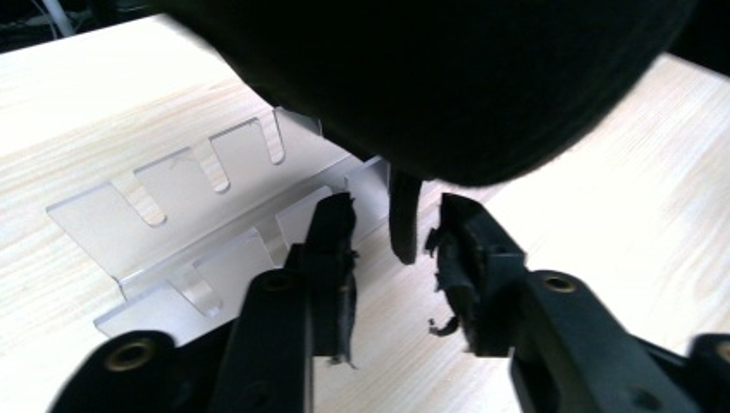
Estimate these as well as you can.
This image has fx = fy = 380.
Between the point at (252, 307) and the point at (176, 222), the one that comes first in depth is the point at (252, 307).
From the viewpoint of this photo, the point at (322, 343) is 3 in away.
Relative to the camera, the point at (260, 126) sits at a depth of 8 in.
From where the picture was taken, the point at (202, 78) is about 14 in away.
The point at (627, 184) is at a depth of 11 in.
